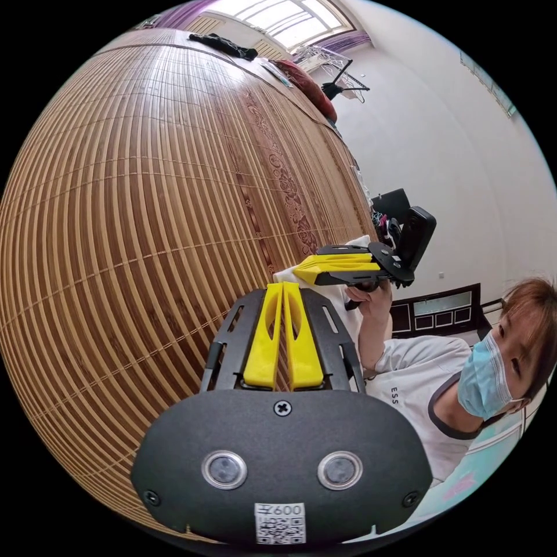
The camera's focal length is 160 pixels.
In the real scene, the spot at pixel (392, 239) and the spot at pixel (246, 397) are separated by one hundred fifty-four centimetres, point to point.
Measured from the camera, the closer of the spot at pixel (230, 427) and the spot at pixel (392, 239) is the spot at pixel (230, 427).
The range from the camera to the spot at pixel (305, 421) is four centimetres.
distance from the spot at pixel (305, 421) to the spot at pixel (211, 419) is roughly three centimetres
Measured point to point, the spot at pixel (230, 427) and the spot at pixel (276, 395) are two centimetres apart.
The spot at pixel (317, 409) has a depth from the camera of five centimetres.
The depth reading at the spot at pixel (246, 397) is five centimetres.
